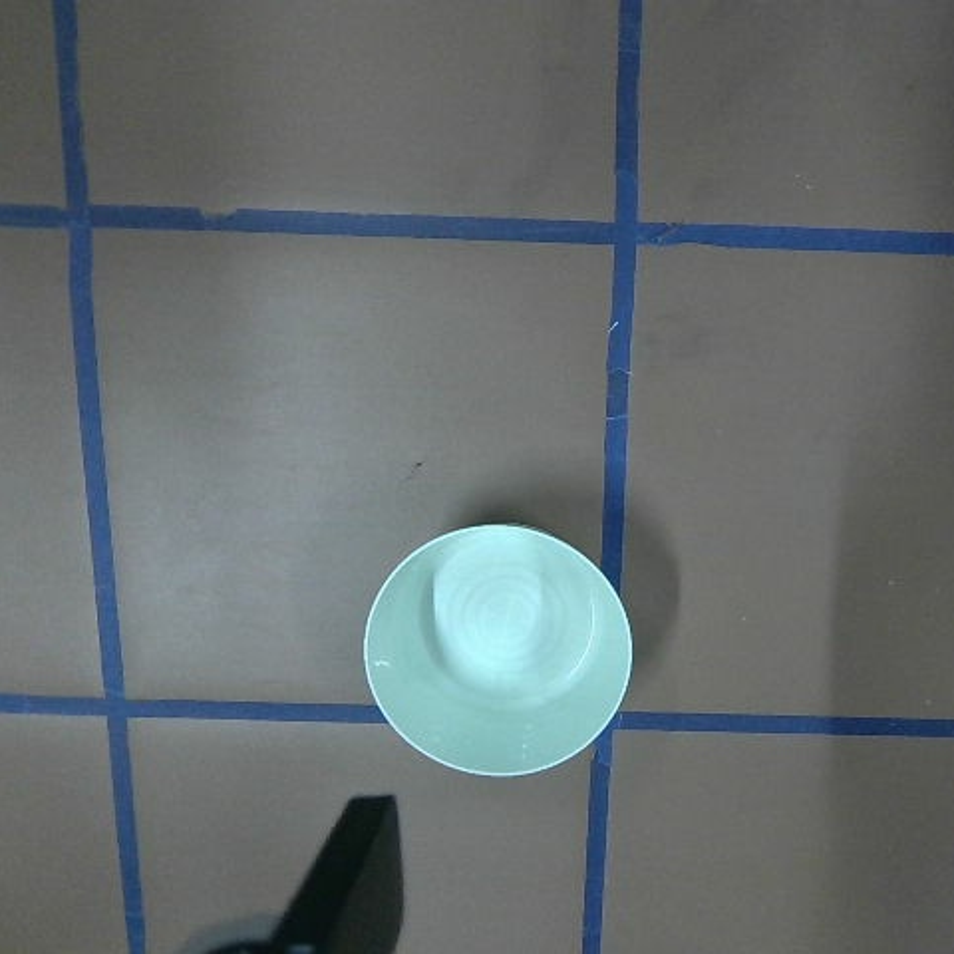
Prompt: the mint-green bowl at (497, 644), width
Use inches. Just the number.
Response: 4.7

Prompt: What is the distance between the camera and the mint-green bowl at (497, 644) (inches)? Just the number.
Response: 17.7

